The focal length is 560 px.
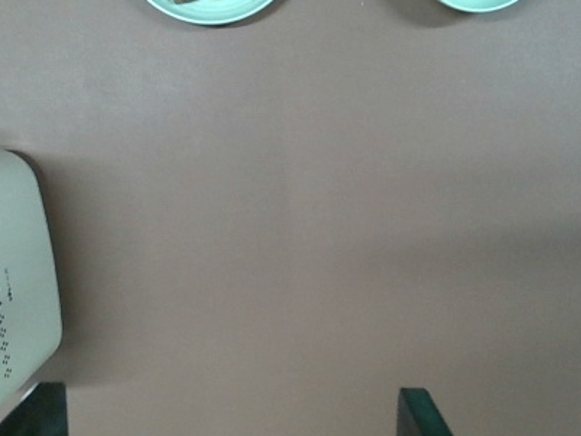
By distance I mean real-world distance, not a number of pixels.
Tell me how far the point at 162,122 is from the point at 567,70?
17.20 inches

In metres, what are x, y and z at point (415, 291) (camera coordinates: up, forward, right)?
(-0.084, 0.645, 0.141)

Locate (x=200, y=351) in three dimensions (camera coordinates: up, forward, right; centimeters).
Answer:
(-15.7, 66.0, -10.6)

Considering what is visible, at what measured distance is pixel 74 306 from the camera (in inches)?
25.62

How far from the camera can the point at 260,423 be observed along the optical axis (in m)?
0.676

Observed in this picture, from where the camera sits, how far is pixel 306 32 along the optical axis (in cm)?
59.4

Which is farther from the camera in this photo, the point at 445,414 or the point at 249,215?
the point at 445,414

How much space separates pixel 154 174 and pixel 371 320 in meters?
0.298

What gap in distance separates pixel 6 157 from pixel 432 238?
469 millimetres

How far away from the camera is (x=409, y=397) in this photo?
144 mm

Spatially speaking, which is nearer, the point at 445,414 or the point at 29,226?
the point at 29,226

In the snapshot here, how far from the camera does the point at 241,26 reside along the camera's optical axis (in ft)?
1.947

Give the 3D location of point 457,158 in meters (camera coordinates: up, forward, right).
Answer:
(0.065, 0.618, 0.181)

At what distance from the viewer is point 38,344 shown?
1.891ft

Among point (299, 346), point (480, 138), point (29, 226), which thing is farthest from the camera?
point (299, 346)

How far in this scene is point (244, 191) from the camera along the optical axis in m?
0.626

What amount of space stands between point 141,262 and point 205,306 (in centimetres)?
8.9

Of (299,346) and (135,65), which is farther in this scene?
(299,346)

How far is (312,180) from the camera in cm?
62.3

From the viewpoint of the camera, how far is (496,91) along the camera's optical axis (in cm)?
60.5

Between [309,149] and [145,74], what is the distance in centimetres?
19.7

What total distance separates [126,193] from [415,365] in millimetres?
386

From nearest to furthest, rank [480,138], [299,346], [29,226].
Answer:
[29,226] < [480,138] < [299,346]
